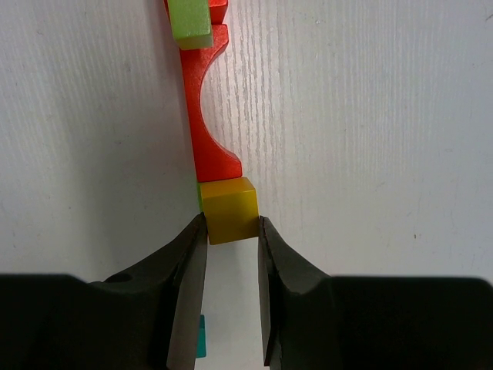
the yellow cube grasp width - 0.025 metres
the yellow cube z distance from camera - 0.141 metres
